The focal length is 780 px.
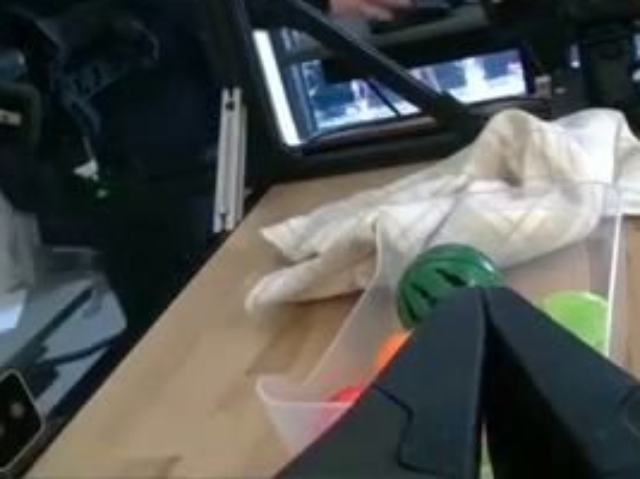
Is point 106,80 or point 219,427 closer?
point 219,427

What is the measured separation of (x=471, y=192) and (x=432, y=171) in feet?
0.266

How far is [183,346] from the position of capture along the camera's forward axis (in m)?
0.543

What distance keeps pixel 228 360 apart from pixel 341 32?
0.383 meters

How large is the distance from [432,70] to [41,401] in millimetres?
830

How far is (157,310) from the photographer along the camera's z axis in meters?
0.607

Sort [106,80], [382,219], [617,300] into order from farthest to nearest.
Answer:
[106,80]
[382,219]
[617,300]

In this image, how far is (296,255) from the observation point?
23.48 inches

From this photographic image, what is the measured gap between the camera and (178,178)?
2.861 ft

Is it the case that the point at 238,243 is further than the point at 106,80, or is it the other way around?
the point at 106,80

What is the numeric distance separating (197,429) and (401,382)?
39.0 centimetres

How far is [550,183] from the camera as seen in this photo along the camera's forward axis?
0.531 meters

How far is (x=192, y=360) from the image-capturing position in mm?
521

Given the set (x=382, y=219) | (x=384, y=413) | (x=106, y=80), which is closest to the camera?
(x=384, y=413)

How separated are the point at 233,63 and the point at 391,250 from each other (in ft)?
1.164

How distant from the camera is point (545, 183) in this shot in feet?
1.750

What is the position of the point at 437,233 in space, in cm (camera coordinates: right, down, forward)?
(7.7, -0.4, 49.8)

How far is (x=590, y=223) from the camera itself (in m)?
0.510

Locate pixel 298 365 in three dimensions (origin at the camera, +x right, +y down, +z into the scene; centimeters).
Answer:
(-1.1, 7.5, 47.9)

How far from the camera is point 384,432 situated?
2.61 inches

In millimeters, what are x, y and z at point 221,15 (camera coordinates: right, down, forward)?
(-91, -213, 740)

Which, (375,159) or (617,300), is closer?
(617,300)
